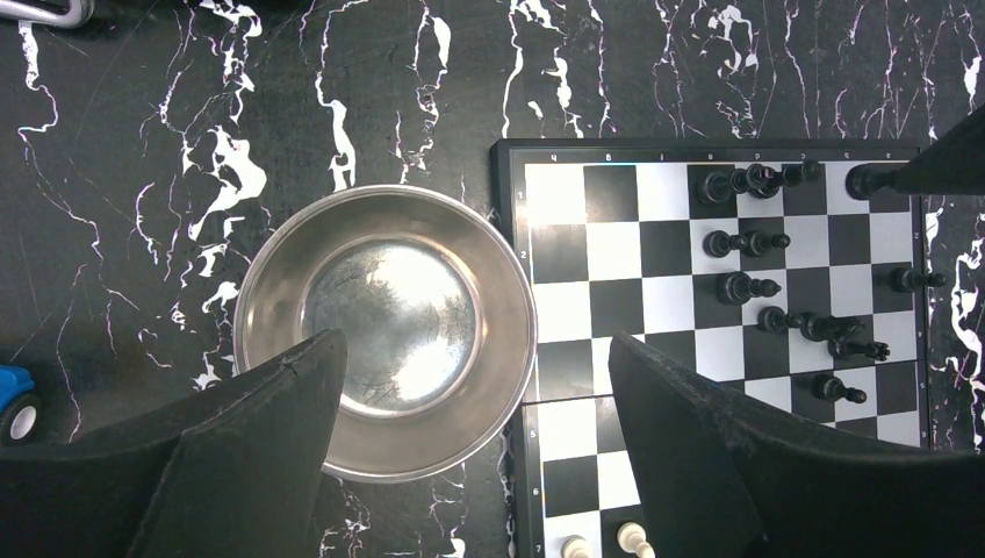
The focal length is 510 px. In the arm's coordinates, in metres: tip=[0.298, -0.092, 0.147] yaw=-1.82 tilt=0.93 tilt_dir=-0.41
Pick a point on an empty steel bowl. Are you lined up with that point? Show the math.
Empty steel bowl: at (385, 314)
Where the gripper would land if it went straight down: (430, 325)
Offset right in the picture ≈ -0.023 m
Offset up in the picture ≈ 0.005 m
Picture right, in the arm's axes = (cos(yaw), sin(yaw)) = (cos(-1.82), sin(-1.82)) = (-0.247, -0.969)
Picture up, in the arm's axes = (-sin(yaw), cos(yaw)) = (0.969, -0.247)
Move = offset right · picture right + offset up · picture up = -0.023 · (-0.247, -0.969) + 0.005 · (0.969, -0.247) = (0.011, 0.021) m
Goal = tip + move = (0.298, -0.092) + (0.011, 0.021) = (0.309, -0.071) m
Length of the move = √(0.011² + 0.021²) = 0.024 m
Lined up (within 0.02 m)? 0.024 ≥ 0.02, so no
